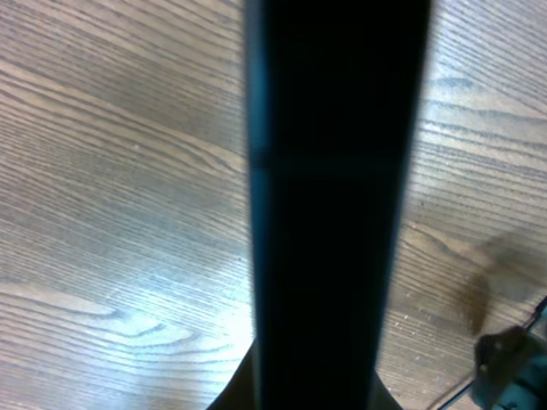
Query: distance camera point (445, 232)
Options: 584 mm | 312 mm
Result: 312 mm
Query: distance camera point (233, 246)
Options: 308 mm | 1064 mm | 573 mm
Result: 308 mm
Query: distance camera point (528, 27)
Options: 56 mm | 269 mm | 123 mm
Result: 269 mm
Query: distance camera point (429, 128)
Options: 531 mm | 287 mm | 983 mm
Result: 287 mm
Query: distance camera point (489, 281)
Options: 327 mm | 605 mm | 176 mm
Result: 327 mm
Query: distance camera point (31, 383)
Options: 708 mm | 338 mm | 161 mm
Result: 338 mm
